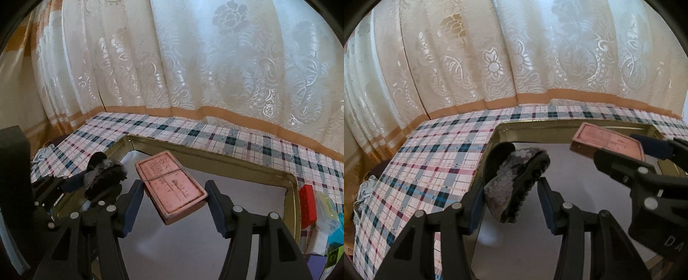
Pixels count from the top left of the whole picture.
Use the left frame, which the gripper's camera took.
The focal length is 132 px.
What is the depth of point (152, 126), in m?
0.35
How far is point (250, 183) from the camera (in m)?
0.17
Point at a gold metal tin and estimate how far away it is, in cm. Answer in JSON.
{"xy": [215, 160], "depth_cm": 18.2}
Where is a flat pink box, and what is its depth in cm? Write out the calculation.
Pixel: (172, 187)
Endpoints: (149, 196), (188, 173)
Apparent span = √((188 − 149)² + (196 − 173)²) = 45 px
Physical span ≈ 4.1 cm
Depth = focal length × physical span / apparent span = 132 × 4.1 / 45 = 12.0 cm
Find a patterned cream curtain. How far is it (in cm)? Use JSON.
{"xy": [194, 64], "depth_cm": 25.0}
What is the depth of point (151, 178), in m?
0.12
